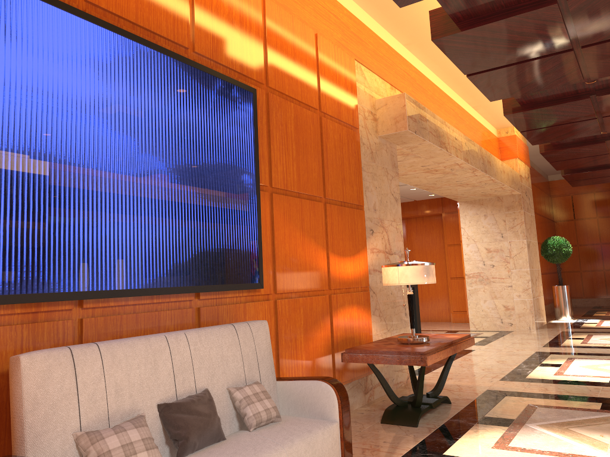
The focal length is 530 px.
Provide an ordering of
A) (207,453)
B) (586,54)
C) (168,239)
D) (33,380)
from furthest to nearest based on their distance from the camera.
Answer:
(586,54) → (168,239) → (207,453) → (33,380)

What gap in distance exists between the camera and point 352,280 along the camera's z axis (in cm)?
491

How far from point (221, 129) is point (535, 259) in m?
9.76

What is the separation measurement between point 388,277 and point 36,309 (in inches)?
111

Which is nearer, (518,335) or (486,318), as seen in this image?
(518,335)

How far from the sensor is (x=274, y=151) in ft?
13.4

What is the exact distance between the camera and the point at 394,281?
4375 mm

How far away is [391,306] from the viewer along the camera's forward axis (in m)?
5.69

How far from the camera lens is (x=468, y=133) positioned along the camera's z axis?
30.1 ft

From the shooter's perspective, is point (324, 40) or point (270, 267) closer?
point (270, 267)

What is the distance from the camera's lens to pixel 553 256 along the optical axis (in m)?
12.4

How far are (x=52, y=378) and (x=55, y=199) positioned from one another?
0.81 m

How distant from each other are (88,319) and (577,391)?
15.0 ft

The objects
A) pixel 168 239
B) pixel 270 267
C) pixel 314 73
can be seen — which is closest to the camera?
pixel 168 239

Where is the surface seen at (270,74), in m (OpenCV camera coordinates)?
(-0.27, -1.05, 4.15)

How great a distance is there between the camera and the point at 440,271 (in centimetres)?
1332

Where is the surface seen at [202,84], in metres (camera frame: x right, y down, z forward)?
(-0.66, -0.79, 3.39)

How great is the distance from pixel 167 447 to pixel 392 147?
452 centimetres

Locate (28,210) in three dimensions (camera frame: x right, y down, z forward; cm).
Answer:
(-122, 2, 233)

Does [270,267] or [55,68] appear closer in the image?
[55,68]

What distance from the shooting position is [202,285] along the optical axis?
10.4 ft

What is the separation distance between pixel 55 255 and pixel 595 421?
3.99 metres

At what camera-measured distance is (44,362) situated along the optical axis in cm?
211
